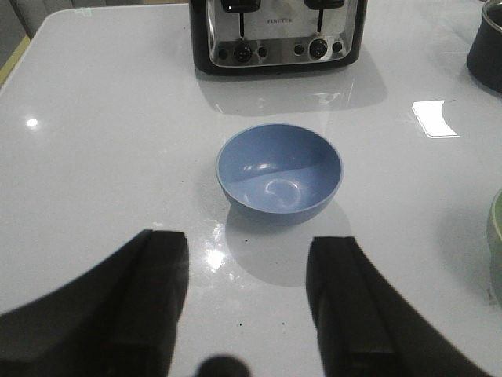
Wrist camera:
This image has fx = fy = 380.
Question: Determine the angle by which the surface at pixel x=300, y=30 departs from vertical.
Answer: 1°

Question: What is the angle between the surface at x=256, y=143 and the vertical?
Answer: 26°

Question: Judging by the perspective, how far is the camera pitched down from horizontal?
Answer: 49°

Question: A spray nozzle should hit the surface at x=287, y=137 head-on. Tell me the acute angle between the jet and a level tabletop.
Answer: 26°

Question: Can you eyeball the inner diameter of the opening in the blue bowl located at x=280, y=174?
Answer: 13 cm

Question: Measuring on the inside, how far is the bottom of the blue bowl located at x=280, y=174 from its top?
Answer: 5 cm

